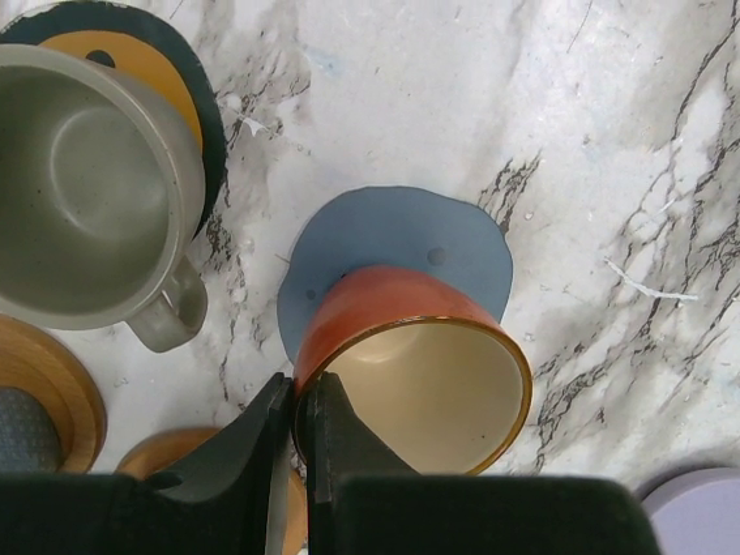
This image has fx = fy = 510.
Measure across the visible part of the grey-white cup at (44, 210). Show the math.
Real size ≈ 6.6 cm
Endpoints: (26, 320), (71, 56)
Size in pixels = √((71 − 26)² + (320 − 56)²) = 268 px
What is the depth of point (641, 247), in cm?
18.7
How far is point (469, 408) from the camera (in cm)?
15.8
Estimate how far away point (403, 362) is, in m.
0.185
